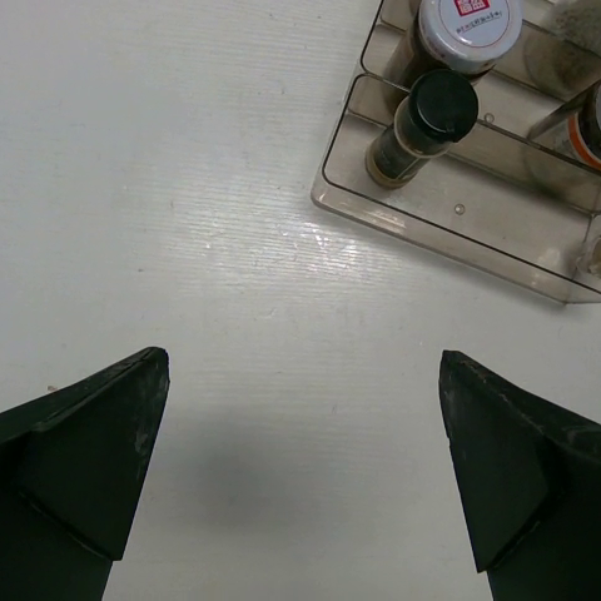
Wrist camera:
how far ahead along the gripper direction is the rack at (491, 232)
Roughly 0.211 metres ahead of the tips.
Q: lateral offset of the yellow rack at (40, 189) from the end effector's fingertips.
This photo doesn't show any yellow rack.
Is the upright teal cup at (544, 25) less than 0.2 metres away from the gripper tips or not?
I don't see an upright teal cup.
